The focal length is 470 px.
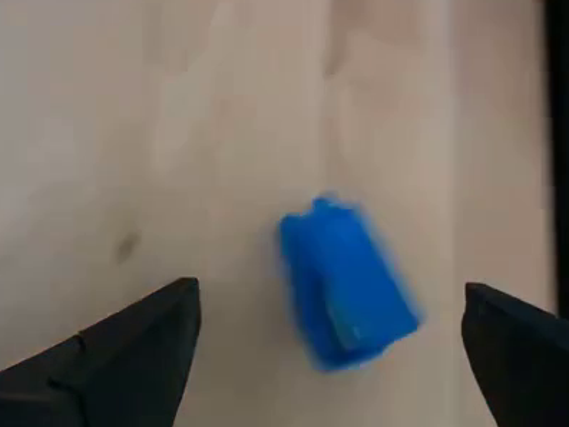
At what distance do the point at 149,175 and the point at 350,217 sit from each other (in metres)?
0.05

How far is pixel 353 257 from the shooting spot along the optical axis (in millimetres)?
100

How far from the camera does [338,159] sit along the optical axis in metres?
0.13

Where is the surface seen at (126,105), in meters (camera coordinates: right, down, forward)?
(-0.037, -0.026, 0.110)

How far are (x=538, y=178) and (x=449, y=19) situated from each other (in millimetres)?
62

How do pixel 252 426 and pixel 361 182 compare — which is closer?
pixel 252 426

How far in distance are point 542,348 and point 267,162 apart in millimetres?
75

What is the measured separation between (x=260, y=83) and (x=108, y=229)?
0.05 metres

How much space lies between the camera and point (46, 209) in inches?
3.94

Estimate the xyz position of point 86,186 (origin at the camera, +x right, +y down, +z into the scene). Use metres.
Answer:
(-0.044, -0.006, 0.104)

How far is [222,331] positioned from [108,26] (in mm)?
78

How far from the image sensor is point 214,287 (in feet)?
0.37

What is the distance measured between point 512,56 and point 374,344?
0.405 feet

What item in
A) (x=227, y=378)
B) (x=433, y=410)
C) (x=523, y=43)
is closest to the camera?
(x=227, y=378)

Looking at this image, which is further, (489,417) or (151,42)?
(489,417)

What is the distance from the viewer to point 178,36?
117 millimetres

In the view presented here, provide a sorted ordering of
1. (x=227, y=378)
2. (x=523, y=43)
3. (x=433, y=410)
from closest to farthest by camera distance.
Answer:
(x=227, y=378) < (x=433, y=410) < (x=523, y=43)

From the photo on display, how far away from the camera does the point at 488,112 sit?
0.15 m

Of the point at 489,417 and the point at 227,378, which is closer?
the point at 227,378

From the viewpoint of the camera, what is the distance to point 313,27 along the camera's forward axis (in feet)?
0.44

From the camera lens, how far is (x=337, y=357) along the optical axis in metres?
0.10

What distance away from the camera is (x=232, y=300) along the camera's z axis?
11.3cm

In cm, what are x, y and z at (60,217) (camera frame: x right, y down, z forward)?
(-4.9, 0.1, 10.1)
